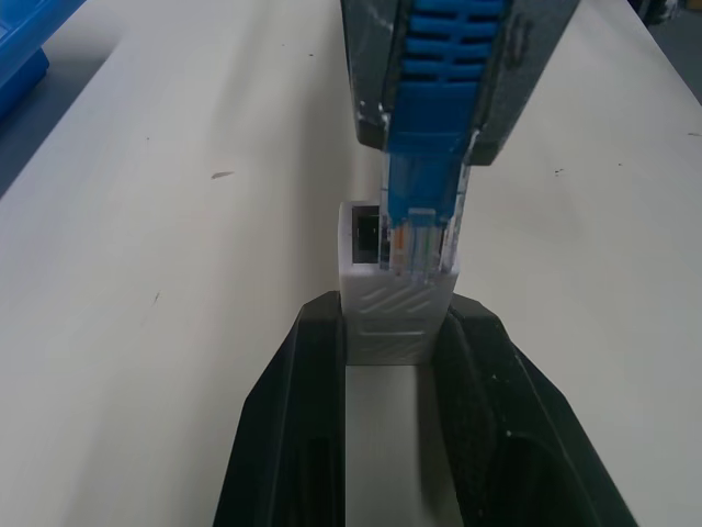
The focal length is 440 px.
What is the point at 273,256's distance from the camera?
4.43 inches

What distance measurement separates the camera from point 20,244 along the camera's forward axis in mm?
116

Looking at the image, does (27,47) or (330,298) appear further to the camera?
(27,47)

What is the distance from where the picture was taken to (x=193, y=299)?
0.104 m

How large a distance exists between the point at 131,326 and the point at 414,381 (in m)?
0.066

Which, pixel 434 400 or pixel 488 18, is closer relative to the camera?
pixel 488 18

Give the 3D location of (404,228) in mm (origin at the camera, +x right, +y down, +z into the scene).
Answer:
(8, -5, 64)

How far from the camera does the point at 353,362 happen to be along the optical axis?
9.5 centimetres

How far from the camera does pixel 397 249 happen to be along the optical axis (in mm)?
67

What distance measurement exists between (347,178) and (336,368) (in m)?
0.078

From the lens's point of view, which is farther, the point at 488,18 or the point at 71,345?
the point at 71,345

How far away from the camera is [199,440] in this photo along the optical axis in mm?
85

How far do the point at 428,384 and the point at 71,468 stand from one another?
7.2 centimetres

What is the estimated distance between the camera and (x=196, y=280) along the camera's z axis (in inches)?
4.24

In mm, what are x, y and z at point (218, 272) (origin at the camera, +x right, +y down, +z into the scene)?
(-33, 2, 109)

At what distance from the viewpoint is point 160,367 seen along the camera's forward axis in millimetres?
94

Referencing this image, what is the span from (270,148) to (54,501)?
0.105 meters
